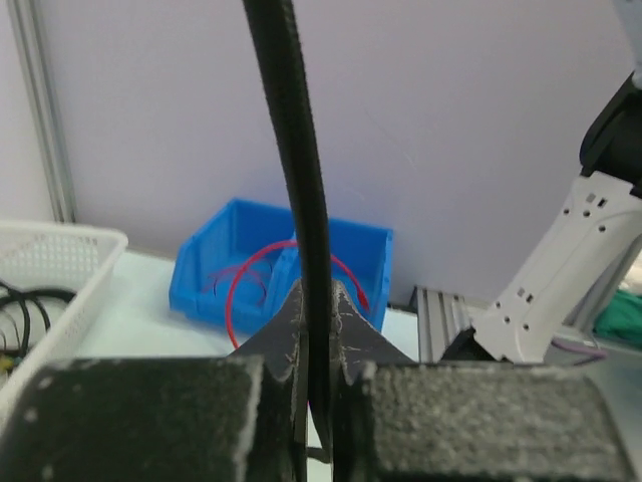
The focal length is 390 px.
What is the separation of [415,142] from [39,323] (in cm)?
60.9

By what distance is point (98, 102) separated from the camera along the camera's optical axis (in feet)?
2.29

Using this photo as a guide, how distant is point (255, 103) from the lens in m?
0.65

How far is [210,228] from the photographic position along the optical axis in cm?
63.4

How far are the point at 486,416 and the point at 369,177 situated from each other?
0.66 metres

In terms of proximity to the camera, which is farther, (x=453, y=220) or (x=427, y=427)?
(x=453, y=220)

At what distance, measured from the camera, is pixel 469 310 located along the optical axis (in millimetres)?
707

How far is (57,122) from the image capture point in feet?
2.37

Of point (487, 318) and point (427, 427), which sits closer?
point (427, 427)

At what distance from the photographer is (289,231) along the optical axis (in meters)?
0.73

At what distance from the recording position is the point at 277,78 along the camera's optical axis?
2.42 inches

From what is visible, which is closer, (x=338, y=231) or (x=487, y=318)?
(x=487, y=318)

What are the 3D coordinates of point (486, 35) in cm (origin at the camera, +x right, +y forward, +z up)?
(22.7, 54.5, 29.2)

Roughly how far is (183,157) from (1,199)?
0.31m

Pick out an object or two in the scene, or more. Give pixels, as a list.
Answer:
- black cable (291,121)

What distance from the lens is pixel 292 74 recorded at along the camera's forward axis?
0.202 ft

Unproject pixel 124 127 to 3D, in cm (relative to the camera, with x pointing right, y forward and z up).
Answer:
(-36.5, 71.2, 21.4)

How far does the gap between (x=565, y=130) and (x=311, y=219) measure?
64.3 cm
